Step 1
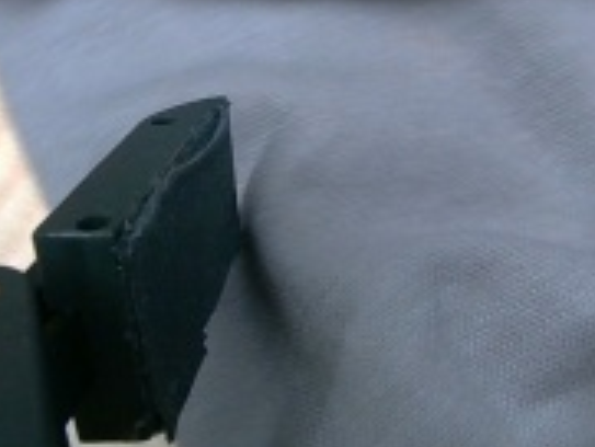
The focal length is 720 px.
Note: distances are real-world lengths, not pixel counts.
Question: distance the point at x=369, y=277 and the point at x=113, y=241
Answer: 4.3 centimeters

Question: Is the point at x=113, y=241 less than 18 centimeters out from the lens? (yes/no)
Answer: Yes

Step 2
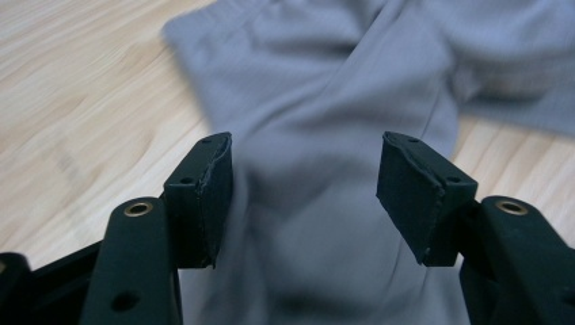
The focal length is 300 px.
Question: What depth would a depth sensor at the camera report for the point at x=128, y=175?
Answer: 16.3 centimeters

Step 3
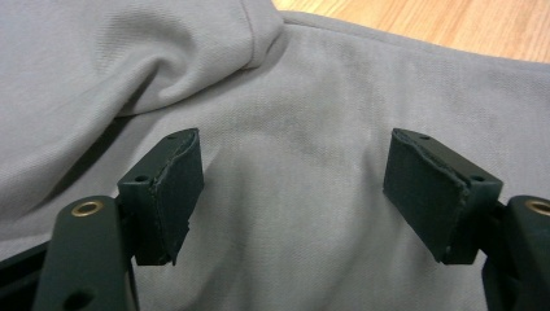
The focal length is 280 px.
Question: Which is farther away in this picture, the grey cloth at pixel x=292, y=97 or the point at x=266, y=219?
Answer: The grey cloth at pixel x=292, y=97

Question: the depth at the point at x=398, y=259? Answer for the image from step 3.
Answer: 11.9 centimeters

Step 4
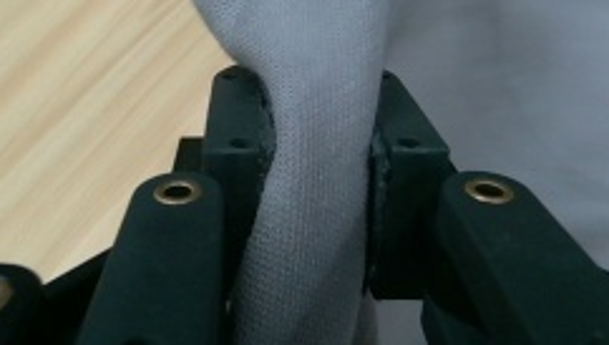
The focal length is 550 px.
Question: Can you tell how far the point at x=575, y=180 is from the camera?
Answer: 16.9 centimeters

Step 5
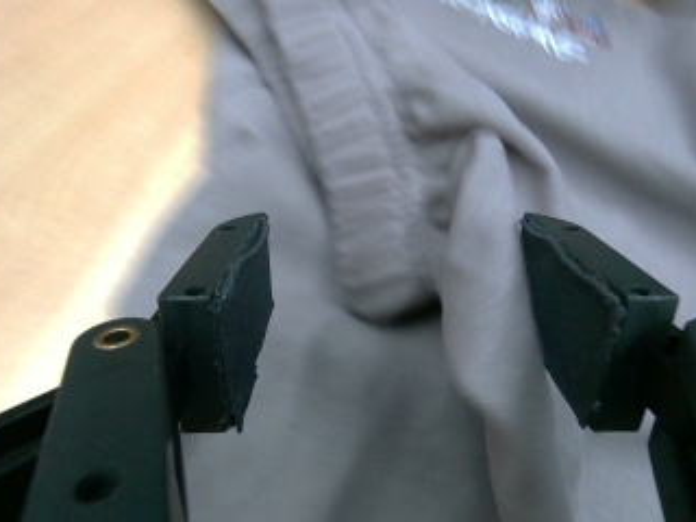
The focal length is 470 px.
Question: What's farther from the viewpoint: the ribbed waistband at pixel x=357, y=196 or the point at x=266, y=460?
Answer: The ribbed waistband at pixel x=357, y=196

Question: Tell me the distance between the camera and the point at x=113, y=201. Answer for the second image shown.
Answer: 15.7 centimeters

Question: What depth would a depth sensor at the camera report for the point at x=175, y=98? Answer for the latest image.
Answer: 19.8 centimeters

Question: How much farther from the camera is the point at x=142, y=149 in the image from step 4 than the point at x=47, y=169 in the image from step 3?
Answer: 8.4 centimeters

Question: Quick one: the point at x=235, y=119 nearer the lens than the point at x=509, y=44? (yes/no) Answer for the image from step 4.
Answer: Yes

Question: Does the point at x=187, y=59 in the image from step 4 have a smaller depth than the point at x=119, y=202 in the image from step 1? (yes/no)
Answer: No

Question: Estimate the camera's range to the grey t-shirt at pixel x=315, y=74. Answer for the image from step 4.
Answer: 9.0 centimeters

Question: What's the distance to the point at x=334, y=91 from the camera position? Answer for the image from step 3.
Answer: 16.0 centimeters

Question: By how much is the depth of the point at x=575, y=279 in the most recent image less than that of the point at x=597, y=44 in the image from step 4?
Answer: 10.1 centimeters

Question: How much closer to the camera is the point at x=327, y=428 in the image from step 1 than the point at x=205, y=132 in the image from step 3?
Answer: 4.5 centimeters

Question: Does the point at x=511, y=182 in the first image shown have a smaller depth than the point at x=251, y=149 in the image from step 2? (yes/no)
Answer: Yes

